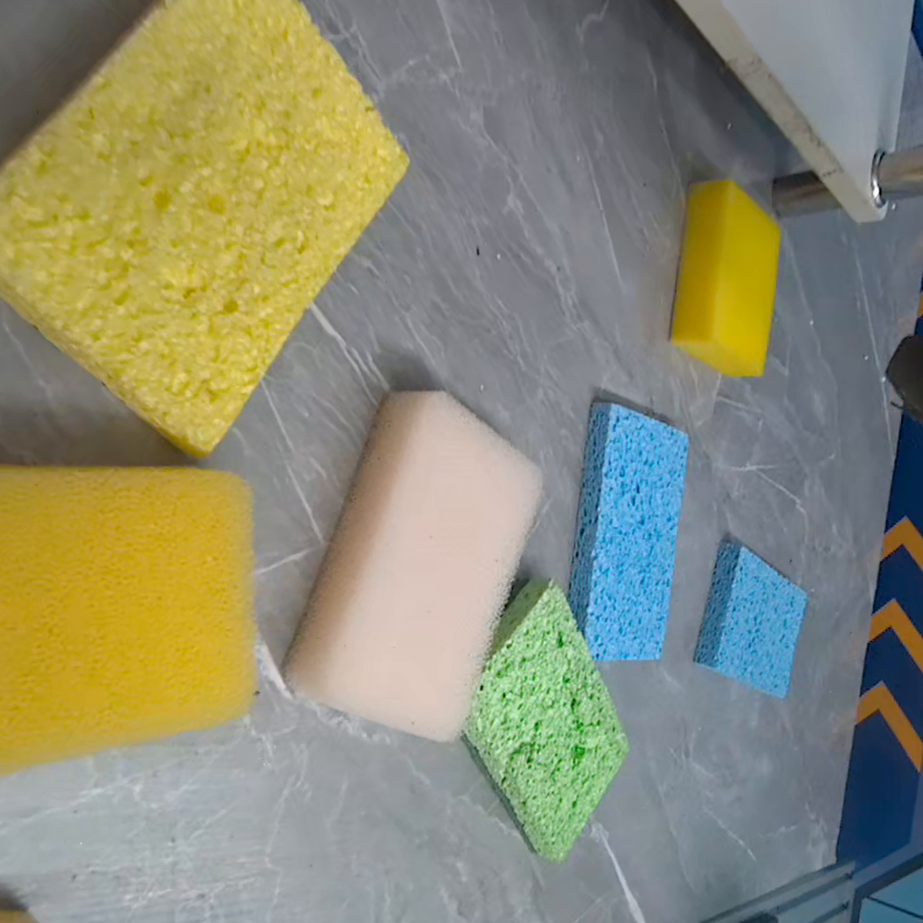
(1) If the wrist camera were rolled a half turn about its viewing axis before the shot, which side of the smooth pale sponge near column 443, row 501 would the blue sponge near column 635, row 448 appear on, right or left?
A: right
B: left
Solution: B
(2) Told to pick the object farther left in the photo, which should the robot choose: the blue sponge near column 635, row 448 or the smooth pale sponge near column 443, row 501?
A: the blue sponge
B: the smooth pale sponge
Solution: B
